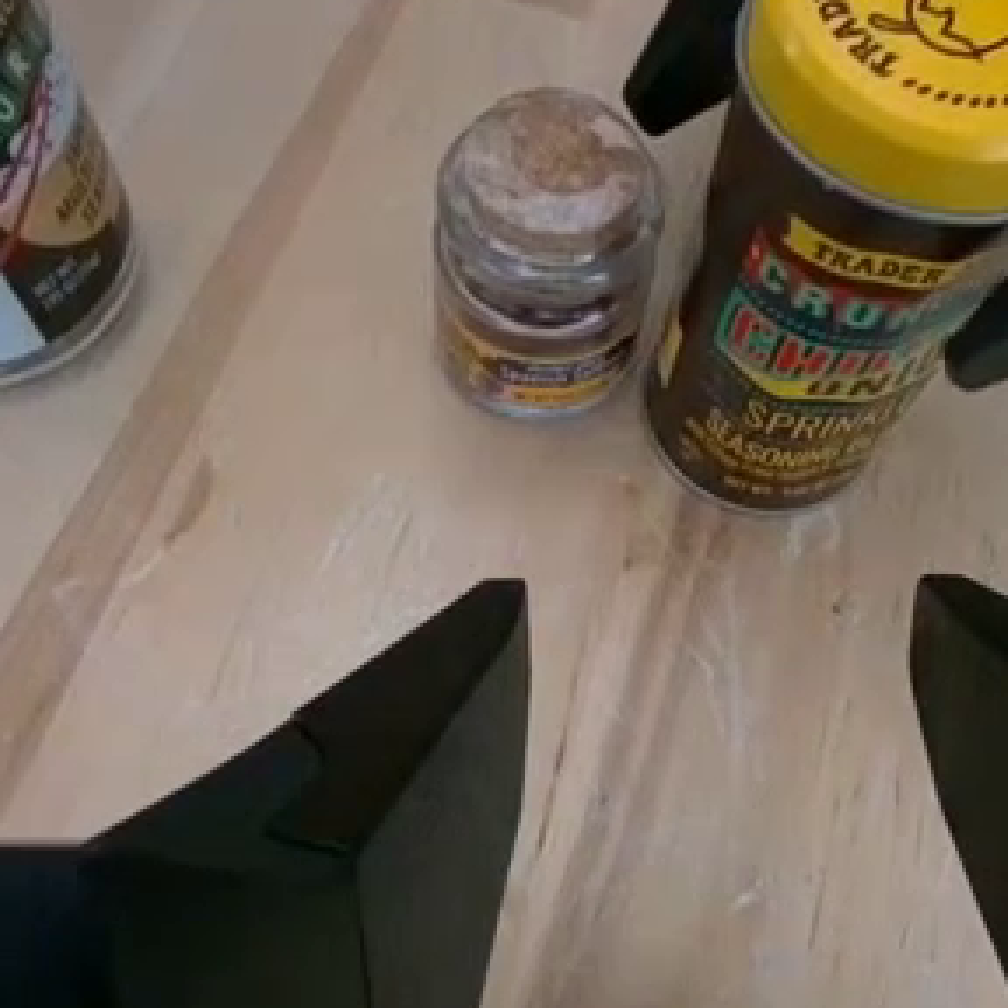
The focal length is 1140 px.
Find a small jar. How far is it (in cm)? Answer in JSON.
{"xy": [547, 225], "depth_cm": 18.6}
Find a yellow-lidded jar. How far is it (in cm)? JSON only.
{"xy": [936, 50], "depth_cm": 13.7}
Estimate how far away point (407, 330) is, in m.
0.239
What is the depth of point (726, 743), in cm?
20.8
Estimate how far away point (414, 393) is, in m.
0.233
